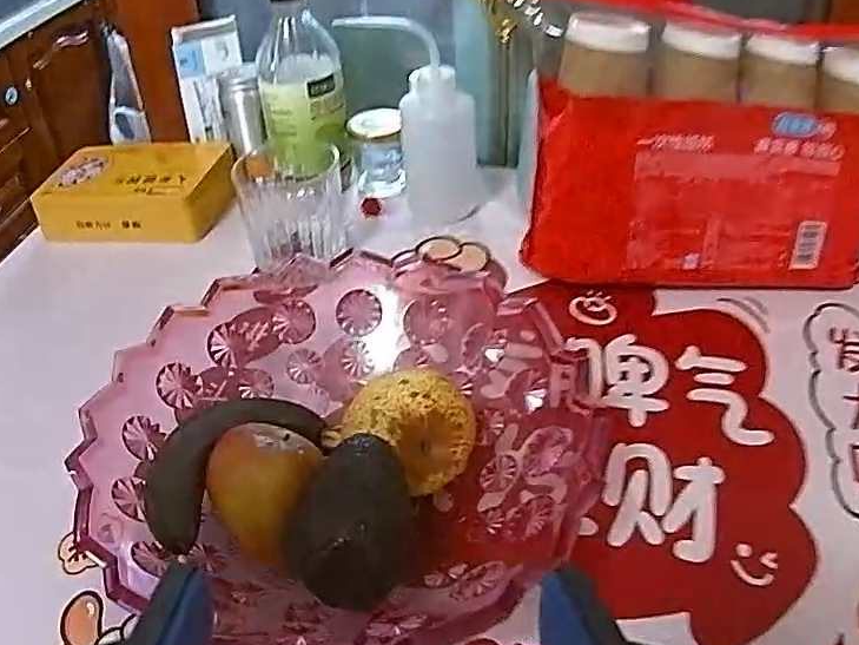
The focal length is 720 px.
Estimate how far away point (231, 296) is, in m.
0.446
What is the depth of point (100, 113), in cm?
173.5
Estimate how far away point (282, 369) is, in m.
0.454
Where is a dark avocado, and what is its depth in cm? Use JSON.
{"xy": [356, 518], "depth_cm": 31.9}
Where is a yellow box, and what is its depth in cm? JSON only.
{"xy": [146, 193], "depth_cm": 59.1}
